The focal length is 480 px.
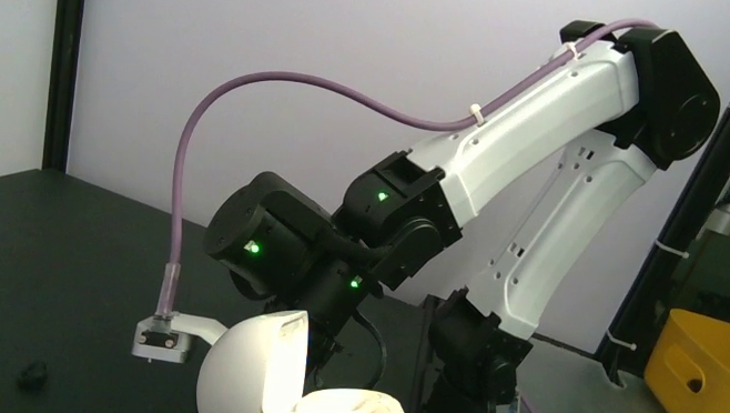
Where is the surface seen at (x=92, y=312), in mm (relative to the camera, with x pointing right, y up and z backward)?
(-301, -117, -518)

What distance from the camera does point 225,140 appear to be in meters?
0.809

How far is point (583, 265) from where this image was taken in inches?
29.83

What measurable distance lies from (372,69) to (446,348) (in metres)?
0.445

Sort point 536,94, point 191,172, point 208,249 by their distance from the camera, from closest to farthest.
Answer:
point 208,249 → point 536,94 → point 191,172

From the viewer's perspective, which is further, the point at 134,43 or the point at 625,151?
the point at 134,43

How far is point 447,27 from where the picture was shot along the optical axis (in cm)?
70.8

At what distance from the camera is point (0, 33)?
694 millimetres

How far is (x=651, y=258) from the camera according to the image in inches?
28.56

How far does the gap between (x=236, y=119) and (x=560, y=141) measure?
0.564 metres

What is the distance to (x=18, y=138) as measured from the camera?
0.791 meters

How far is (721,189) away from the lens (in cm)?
67.1

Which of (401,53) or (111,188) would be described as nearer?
(401,53)

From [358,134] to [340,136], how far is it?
0.031m

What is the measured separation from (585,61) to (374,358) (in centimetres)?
40.5

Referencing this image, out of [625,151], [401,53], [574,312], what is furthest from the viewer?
[574,312]

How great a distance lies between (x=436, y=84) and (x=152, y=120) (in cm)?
48.7

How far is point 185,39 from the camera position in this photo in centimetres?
77.9

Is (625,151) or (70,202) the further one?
(70,202)

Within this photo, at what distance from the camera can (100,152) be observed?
2.815ft

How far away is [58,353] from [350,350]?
318 millimetres

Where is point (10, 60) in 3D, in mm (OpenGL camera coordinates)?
(-554, 228, -725)

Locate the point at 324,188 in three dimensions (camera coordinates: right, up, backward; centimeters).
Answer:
(-6.8, 3.0, -80.0)
